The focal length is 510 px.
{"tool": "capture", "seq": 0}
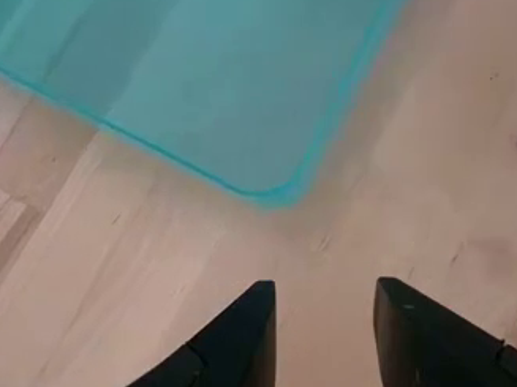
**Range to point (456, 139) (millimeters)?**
261 millimeters.

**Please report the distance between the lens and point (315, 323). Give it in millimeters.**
248 millimeters.

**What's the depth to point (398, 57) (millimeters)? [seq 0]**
277 millimeters.

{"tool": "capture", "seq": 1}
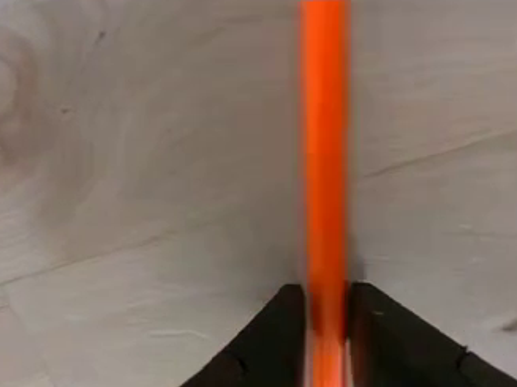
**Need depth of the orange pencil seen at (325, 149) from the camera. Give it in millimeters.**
89 millimeters.

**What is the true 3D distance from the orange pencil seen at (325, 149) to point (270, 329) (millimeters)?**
32 millimeters.

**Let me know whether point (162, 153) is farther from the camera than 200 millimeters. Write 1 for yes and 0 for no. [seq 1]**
0

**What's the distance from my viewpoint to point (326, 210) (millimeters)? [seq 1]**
92 millimeters.

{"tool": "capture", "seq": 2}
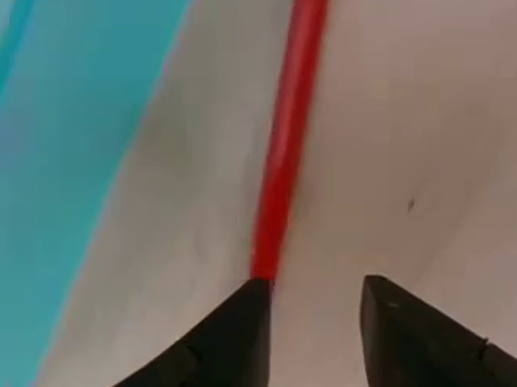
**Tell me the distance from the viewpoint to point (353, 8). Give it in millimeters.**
117 millimeters.

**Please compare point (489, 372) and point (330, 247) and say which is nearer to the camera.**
Point (489, 372).

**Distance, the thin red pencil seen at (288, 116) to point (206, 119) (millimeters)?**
21 millimeters.

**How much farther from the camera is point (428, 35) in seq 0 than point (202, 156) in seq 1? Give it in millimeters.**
187 millimeters.

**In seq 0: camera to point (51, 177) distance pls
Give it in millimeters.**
291 millimeters.

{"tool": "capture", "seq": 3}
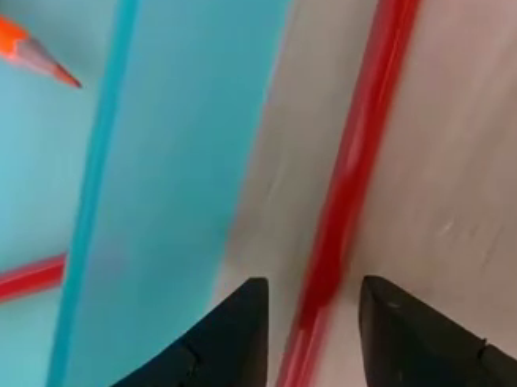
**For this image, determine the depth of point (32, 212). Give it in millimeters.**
135 millimeters.

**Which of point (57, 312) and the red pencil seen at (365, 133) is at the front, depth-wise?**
The red pencil seen at (365, 133).

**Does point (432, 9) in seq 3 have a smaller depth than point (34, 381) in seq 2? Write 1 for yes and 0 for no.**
1

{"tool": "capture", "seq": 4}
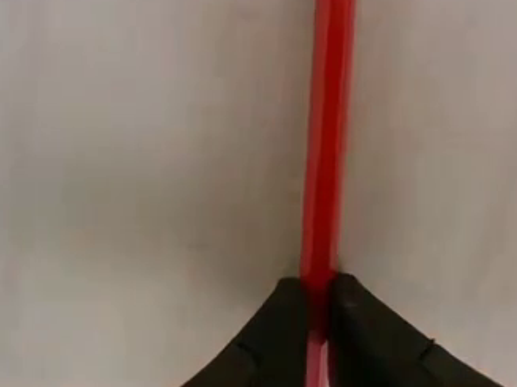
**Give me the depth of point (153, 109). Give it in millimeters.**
102 millimeters.

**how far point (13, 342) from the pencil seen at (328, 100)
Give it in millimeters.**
87 millimeters.

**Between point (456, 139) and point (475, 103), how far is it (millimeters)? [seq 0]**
22 millimeters.

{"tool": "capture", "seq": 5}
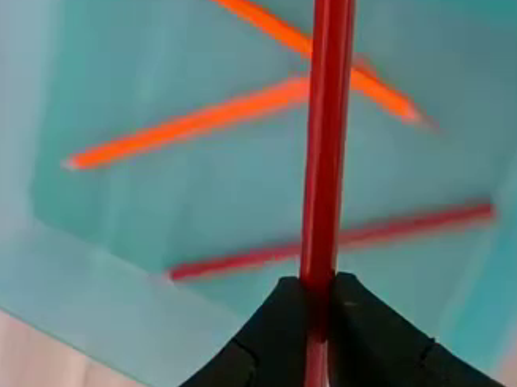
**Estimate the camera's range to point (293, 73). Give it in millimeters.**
227 millimeters.

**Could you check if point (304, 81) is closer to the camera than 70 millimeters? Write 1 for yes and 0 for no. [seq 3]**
0

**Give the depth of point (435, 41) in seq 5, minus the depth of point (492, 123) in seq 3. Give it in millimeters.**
106 millimeters.

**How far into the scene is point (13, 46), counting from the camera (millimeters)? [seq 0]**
315 millimeters.

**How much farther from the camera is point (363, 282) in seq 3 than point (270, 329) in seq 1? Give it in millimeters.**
30 millimeters.

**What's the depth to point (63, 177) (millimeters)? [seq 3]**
130 millimeters.

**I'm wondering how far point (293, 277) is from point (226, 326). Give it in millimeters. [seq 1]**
17 millimeters.

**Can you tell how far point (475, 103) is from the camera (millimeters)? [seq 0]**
264 millimeters.

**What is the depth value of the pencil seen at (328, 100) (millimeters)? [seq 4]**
98 millimeters.

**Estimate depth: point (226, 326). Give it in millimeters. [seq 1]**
102 millimeters.

